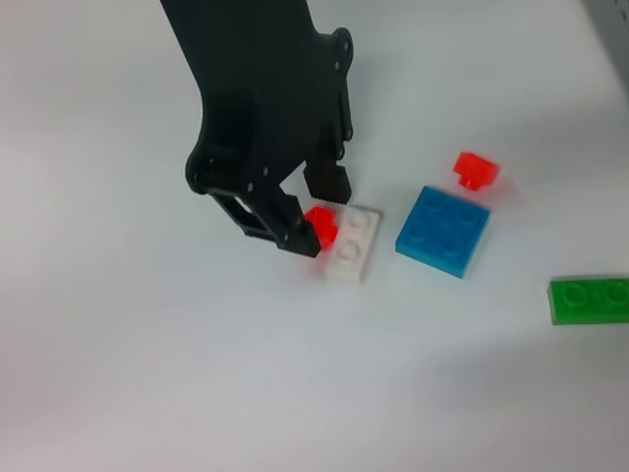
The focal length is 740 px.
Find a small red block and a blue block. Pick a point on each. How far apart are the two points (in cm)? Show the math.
Small red block: pixel (476, 173), depth ≈ 32.7 cm
Blue block: pixel (441, 234), depth ≈ 31.6 cm
Gap in the image plane ≈ 3.1 cm
Depth gap = 32.7 - 31.6 = 1.1 cm
Distance = √(gap in the image plane² + depth gap²) = √(3.1² + 1.1²) = 3.3 cm
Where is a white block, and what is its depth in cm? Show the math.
Position in the image: (347, 259)
Edge pixels: (341, 280), (363, 208)
Apparent span = √((363 - 341)² + (280 - 208)²) = 75 px
True span ≈ 3.3 cm
Depth = focal length · true span / apparent span = 740 · 3.3 / 75 = 32.6 cm
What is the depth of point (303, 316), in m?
0.317
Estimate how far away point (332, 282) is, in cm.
32.3
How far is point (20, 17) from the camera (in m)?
0.428
